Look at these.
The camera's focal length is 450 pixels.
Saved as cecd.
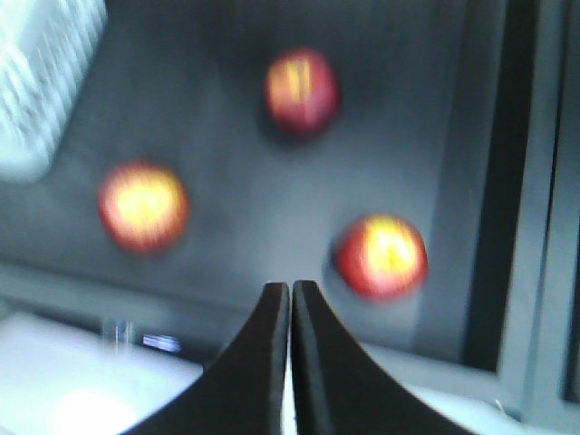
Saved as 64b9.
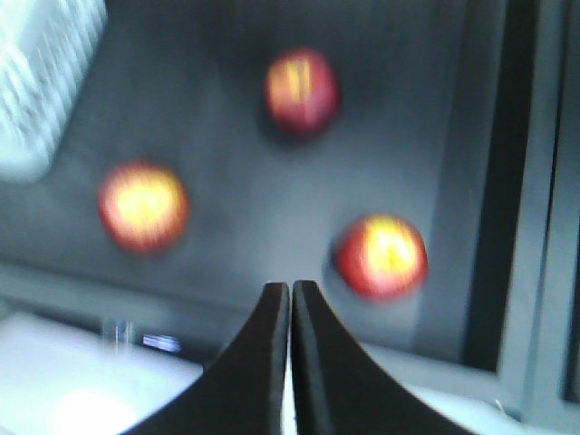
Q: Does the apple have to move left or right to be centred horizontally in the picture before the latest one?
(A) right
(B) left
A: B
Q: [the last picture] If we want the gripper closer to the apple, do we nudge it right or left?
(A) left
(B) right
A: B
